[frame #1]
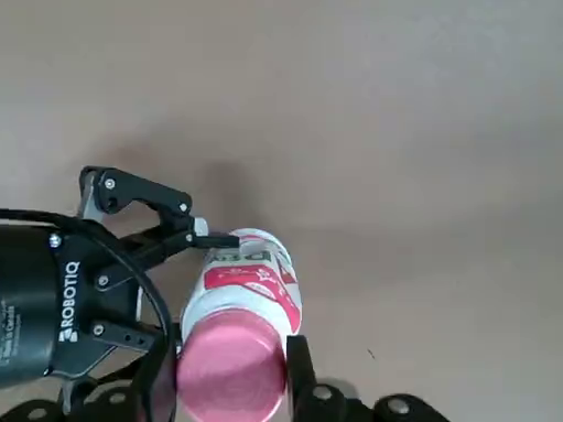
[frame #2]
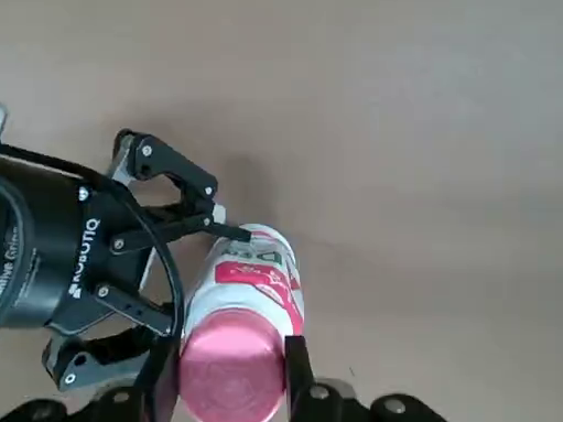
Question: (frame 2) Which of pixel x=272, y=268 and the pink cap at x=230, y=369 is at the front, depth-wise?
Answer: pink cap at x=230, y=369

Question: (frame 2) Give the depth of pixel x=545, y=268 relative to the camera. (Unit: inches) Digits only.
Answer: 14.1

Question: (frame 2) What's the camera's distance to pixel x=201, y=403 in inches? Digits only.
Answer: 5.7

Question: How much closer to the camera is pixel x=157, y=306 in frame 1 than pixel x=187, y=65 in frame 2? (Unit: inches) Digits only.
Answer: 5.3

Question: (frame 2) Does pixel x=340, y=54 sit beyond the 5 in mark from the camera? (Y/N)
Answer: Y

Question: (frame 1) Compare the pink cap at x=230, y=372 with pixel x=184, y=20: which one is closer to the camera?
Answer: pink cap at x=230, y=372

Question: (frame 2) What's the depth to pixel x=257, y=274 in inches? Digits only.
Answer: 7.8

